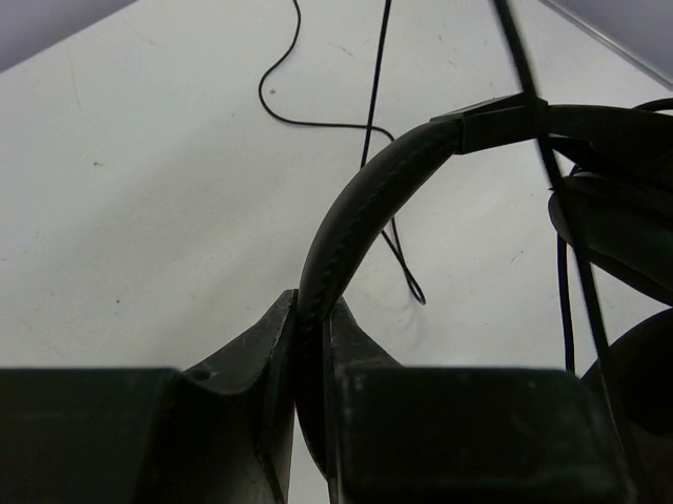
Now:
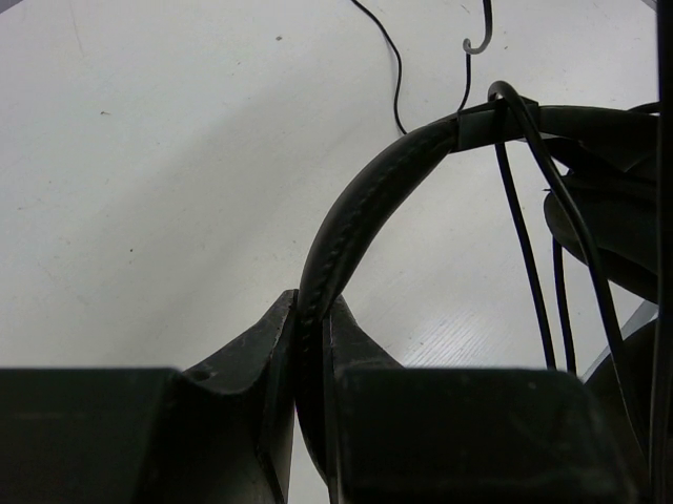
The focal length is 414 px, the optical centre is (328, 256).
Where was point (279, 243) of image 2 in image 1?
[272, 291]
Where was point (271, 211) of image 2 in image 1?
[264, 259]
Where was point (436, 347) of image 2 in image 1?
hidden
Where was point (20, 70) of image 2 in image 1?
[17, 125]
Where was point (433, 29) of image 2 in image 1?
[422, 81]
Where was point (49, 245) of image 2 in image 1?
[32, 297]
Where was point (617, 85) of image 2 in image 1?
hidden
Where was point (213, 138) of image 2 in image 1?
[206, 186]
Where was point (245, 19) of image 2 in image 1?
[239, 74]
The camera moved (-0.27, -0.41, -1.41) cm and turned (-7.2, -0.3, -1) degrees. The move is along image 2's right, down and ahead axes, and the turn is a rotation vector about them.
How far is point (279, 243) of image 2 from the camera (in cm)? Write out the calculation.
In image 1: (272, 291)
Lens distortion: small
Without the rotation = (272, 291) rotated by (7.2, 0.3, 1) degrees = (274, 238)
Shift in x = 274 - 279 = -5 px, too small to triangulate
Depth by eye: about 41.1 cm
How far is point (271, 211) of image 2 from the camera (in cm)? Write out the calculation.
In image 1: (264, 259)
Lens distortion: small
Without the rotation = (264, 259) rotated by (7.2, 0.3, 1) degrees = (266, 206)
Shift in x = 266 - 271 = -5 px, too small to triangulate
Depth by eye: about 41.8 cm
